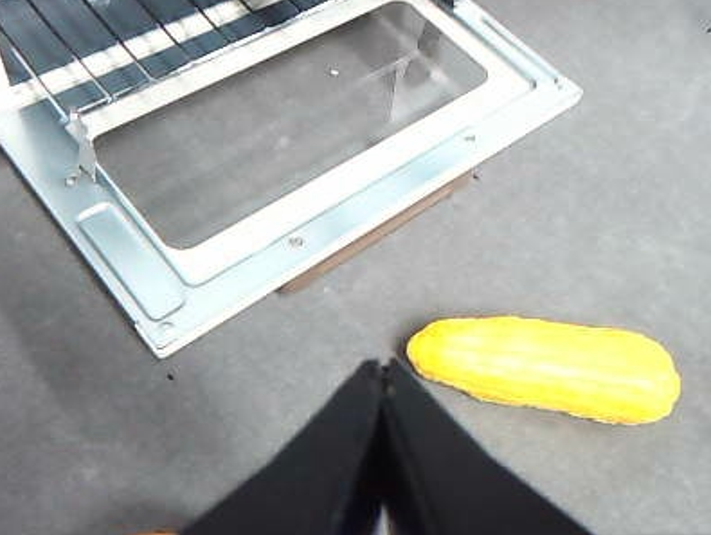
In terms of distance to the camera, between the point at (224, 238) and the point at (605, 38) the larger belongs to the point at (605, 38).
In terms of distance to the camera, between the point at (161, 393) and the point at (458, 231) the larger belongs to the point at (458, 231).
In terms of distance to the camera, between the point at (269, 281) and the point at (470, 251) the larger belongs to the point at (470, 251).
